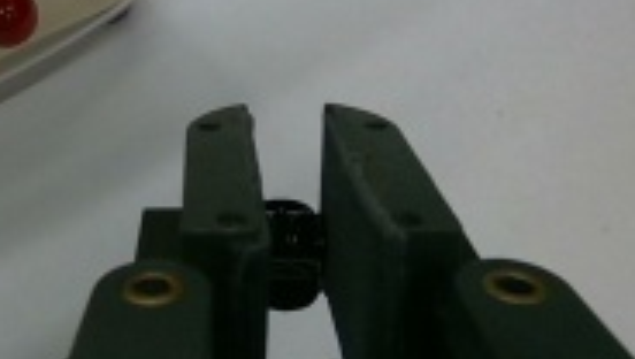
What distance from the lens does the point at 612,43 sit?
0.280 metres

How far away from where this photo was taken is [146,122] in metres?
0.245

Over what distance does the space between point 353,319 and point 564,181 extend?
0.567 feet

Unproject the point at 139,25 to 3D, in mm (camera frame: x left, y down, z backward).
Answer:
(66, -57, -269)

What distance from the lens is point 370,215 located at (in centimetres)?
8.4

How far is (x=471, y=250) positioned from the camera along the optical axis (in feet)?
0.271

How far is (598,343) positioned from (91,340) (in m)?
0.043

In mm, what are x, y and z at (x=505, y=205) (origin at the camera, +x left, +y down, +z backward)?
(-56, 7, -239)

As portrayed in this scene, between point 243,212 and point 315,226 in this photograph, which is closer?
point 243,212

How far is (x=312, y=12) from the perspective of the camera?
0.278 metres

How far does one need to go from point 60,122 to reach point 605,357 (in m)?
0.210

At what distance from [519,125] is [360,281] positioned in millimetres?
182

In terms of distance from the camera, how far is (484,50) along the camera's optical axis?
0.274 m

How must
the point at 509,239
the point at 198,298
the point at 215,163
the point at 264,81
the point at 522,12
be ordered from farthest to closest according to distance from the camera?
the point at 522,12 → the point at 264,81 → the point at 509,239 → the point at 215,163 → the point at 198,298

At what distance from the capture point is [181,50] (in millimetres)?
263

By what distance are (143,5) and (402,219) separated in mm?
217

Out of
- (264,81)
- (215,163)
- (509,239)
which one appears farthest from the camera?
(264,81)

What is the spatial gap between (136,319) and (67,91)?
199mm

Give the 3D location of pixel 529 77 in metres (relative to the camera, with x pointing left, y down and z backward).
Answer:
(-0.072, -0.036, -0.268)

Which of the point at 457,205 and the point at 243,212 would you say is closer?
the point at 243,212

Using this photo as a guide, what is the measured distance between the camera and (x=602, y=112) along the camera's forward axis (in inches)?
10.33

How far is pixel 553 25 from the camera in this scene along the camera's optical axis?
0.929 feet
